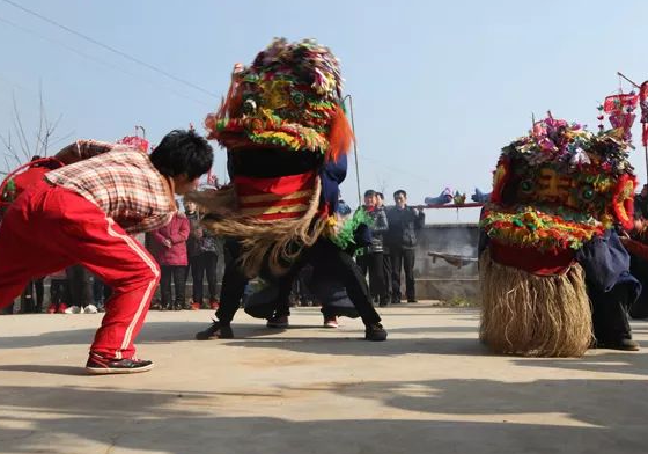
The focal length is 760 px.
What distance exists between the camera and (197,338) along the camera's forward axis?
5.35m

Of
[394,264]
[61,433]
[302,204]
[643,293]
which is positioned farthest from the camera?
[394,264]

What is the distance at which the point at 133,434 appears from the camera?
2536 mm

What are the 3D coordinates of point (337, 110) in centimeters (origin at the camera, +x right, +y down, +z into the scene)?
(9, -80, 526)

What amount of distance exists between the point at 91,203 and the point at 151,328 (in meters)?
2.77

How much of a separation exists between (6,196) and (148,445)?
2.20m

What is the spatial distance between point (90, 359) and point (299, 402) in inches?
52.7

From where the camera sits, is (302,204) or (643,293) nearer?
(302,204)

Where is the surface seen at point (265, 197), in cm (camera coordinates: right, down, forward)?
(-39, -20, 511)

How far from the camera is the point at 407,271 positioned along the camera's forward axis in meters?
11.5

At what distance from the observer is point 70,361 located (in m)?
4.36

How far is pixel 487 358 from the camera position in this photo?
4392 millimetres

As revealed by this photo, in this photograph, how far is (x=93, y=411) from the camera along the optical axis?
9.63ft

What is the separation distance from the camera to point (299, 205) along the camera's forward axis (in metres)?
5.11

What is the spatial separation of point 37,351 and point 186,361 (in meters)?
1.26

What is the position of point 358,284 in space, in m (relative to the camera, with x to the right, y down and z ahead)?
(0.24, 0.40, 5.29)

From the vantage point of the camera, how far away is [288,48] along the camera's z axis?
532 centimetres

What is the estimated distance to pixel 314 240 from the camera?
507 cm

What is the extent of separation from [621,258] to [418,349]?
138cm

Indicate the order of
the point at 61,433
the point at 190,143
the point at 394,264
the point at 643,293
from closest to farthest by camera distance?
the point at 61,433 → the point at 190,143 → the point at 643,293 → the point at 394,264

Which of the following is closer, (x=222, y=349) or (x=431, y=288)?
(x=222, y=349)

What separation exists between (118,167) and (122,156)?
0.09m

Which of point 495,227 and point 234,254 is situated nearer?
point 495,227
